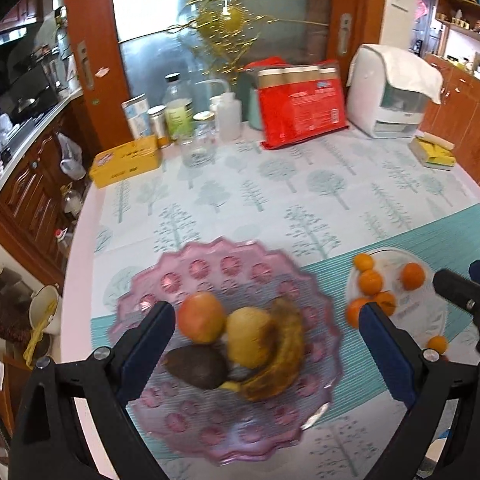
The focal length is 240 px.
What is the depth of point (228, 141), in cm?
59.5
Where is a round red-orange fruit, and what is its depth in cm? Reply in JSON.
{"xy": [202, 317], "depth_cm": 25.5}
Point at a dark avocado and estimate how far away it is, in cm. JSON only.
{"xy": [196, 368], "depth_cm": 23.1}
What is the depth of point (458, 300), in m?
0.105
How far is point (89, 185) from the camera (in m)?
1.516
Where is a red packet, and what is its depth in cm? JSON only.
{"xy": [302, 107], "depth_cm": 52.0}
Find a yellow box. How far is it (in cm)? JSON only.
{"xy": [125, 162], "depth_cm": 47.9}
